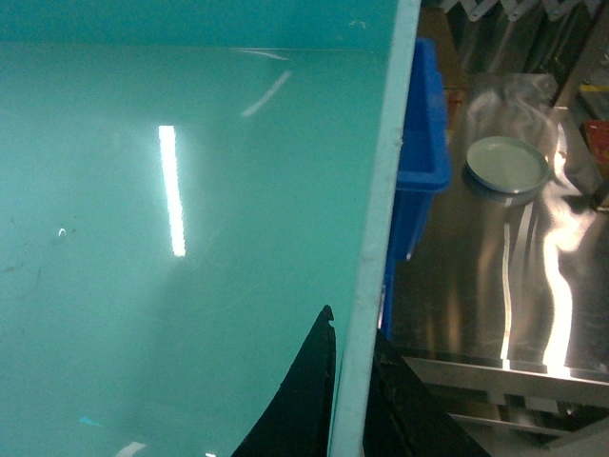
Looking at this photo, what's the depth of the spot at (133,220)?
17.9 centimeters
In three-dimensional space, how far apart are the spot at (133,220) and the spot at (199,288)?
4.8 centimeters
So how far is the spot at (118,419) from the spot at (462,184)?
86.0 centimeters
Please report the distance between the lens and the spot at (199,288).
16.6 centimeters
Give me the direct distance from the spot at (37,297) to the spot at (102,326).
3.7 centimeters
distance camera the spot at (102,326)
17.0 centimeters
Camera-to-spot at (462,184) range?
87.6 centimeters
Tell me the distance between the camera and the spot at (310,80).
17.4 centimeters
